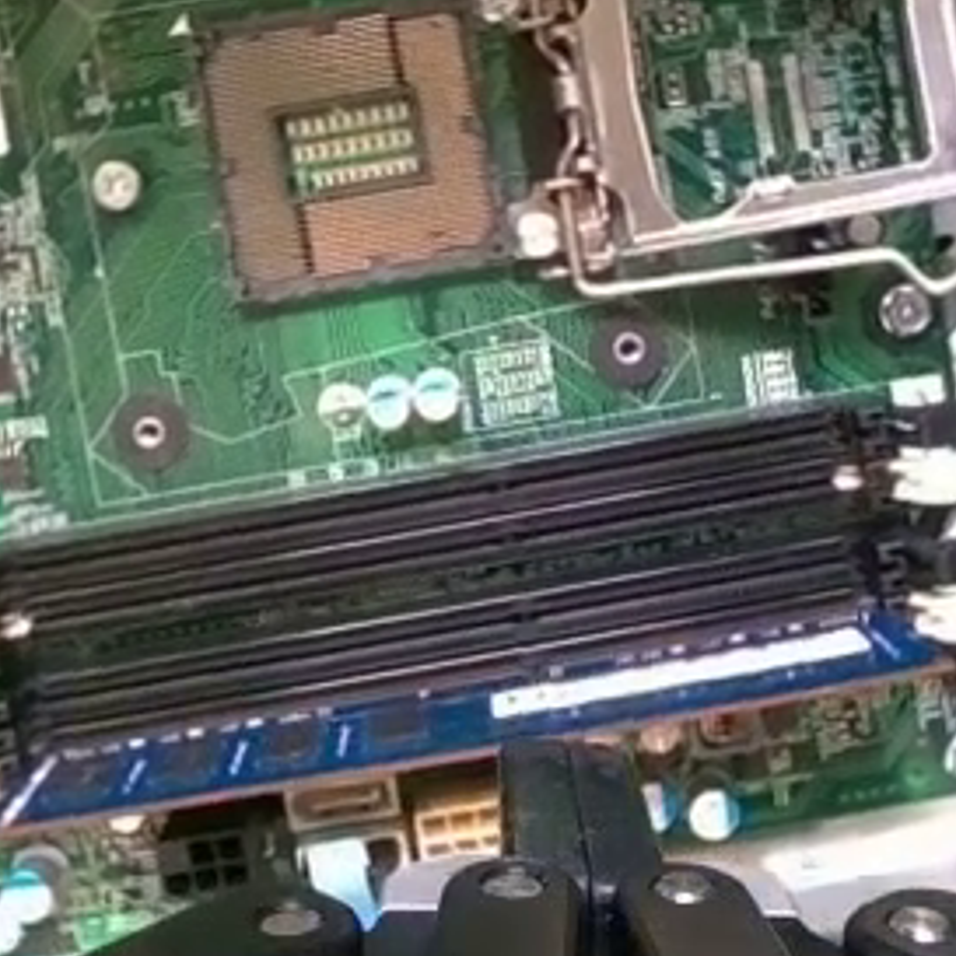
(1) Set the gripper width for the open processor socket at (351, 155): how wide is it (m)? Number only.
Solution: 0.040
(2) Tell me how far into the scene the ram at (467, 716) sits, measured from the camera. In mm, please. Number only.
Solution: 194
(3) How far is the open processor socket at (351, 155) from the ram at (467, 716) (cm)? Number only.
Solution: 8.4
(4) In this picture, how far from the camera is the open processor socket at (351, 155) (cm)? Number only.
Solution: 21.0
